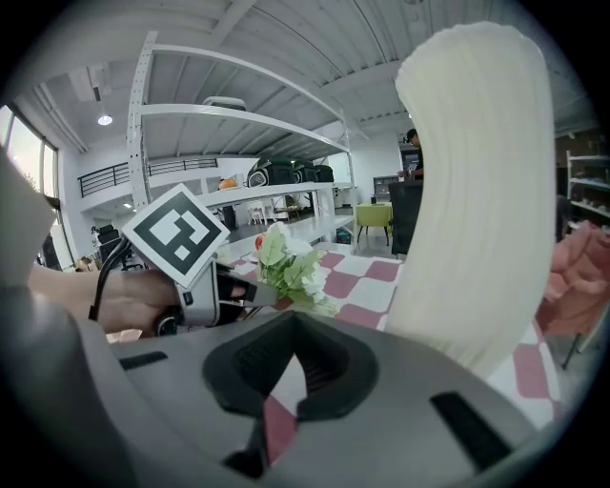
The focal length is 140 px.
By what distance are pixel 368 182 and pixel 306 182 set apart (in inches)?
164.02

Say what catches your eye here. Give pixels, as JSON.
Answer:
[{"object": "vase", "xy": [477, 210]}]

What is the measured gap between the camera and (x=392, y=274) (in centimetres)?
28.0

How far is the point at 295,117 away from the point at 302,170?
0.748 meters

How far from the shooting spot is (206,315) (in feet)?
0.326

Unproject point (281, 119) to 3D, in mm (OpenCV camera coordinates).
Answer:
(-176, -1366, 1304)

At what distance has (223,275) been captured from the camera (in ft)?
0.433

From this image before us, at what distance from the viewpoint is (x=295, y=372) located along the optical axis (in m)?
0.138

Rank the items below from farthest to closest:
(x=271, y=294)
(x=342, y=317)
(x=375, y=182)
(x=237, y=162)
(x=237, y=162) → (x=375, y=182) → (x=342, y=317) → (x=271, y=294)

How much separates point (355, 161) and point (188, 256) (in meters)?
5.457

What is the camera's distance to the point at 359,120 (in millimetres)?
3040

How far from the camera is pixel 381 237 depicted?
2.629 meters

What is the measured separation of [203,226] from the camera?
11.1cm

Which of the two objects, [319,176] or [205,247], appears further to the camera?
[319,176]

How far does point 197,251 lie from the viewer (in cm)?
10.2

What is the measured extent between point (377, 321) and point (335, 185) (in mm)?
1339

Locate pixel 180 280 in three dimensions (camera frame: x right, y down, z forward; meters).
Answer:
(-0.086, 0.028, 0.086)

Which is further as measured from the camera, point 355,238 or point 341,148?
point 355,238
